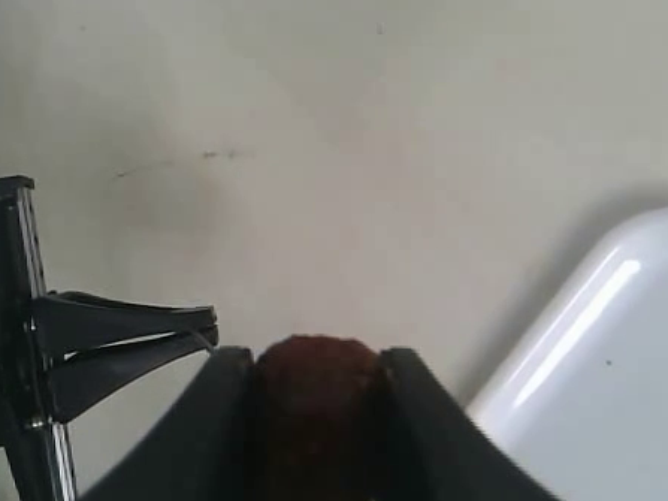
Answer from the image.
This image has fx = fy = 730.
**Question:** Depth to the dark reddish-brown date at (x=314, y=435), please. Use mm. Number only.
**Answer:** 103

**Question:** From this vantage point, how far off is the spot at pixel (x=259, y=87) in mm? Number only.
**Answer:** 454

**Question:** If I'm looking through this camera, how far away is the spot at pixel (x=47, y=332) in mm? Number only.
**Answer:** 280

